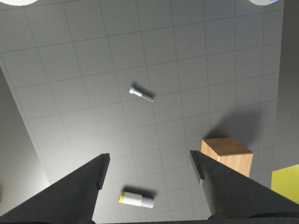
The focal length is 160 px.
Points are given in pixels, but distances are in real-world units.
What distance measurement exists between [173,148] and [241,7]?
0.19 m

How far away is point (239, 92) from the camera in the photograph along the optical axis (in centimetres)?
21.9

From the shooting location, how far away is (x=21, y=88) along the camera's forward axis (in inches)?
7.18

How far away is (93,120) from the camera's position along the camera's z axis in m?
0.20

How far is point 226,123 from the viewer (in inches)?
9.03

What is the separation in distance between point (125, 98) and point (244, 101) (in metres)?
0.16

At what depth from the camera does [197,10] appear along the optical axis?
184 mm

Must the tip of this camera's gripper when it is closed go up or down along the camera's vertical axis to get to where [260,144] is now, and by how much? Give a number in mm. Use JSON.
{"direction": "down", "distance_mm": 22}

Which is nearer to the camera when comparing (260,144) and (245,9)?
(245,9)

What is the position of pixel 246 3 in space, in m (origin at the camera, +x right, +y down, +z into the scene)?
(0.113, -0.127, 0.189)

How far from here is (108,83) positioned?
19.3 cm

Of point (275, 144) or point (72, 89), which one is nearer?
point (72, 89)

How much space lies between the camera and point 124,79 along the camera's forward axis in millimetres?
195

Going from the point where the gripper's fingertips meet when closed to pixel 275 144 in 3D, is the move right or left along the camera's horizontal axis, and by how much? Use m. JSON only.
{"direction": "right", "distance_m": 0.194}

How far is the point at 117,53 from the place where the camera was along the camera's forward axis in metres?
0.18

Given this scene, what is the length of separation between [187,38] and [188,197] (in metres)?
0.23

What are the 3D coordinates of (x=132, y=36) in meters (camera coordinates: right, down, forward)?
(-0.019, -0.085, 0.183)

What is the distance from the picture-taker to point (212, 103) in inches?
8.59

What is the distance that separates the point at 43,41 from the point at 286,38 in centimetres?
28.8

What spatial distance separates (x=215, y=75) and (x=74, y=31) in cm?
17.3

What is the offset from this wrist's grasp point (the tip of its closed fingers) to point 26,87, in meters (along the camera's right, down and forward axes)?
(-0.138, -0.054, 0.082)

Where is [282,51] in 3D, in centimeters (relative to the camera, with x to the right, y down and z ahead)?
(17.3, -7.9, 21.1)

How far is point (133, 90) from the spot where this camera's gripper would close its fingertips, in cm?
10.8

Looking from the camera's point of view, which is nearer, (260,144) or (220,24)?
(220,24)

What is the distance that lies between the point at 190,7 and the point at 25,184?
302mm
